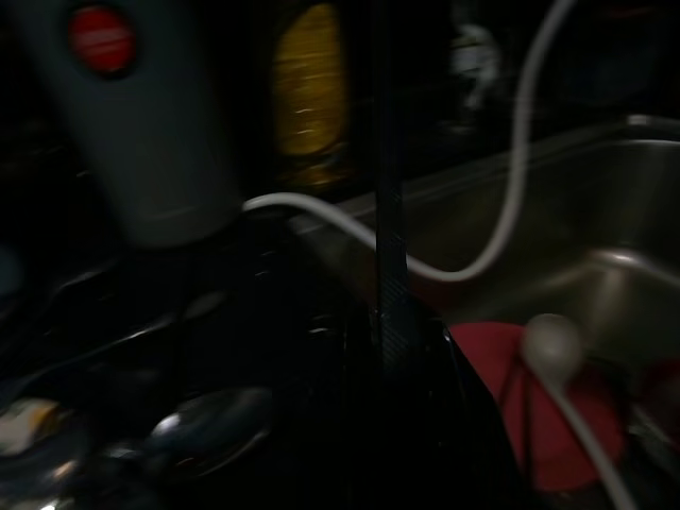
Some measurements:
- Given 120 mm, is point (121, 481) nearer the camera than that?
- Nope
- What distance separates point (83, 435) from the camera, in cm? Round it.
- 20 cm
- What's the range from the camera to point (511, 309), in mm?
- 556 mm
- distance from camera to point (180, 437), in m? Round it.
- 0.19 m
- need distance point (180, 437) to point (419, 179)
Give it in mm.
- 367 mm
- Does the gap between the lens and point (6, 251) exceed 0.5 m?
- Nope
